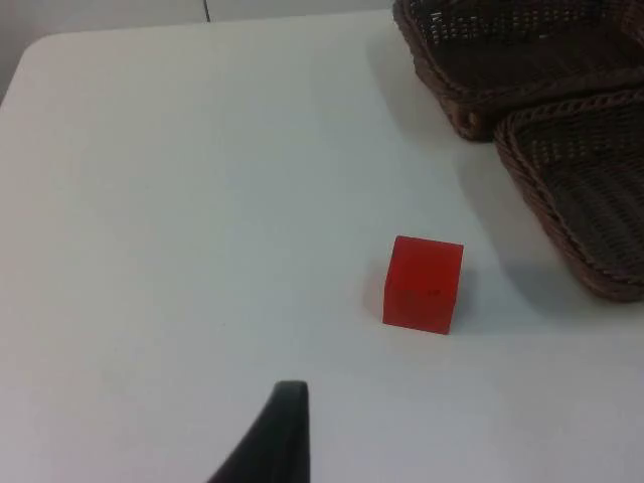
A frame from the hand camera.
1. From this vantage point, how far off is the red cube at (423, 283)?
About 42.4 cm.
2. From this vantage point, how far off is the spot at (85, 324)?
About 47.2 cm.
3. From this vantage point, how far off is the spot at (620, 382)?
About 42.4 cm.
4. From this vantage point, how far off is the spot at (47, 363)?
About 45.1 cm.
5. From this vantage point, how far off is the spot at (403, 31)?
About 59.0 cm.
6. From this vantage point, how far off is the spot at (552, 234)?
About 43.5 cm.
